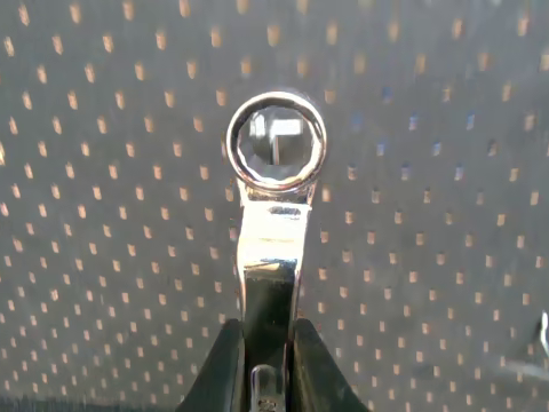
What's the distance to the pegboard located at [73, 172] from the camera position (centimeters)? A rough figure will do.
21
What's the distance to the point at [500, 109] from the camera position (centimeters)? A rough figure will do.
17
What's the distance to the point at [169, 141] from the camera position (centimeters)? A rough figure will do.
19
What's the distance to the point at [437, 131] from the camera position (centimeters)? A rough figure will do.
18
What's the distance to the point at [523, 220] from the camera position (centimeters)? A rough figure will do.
20
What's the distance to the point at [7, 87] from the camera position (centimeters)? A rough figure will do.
19
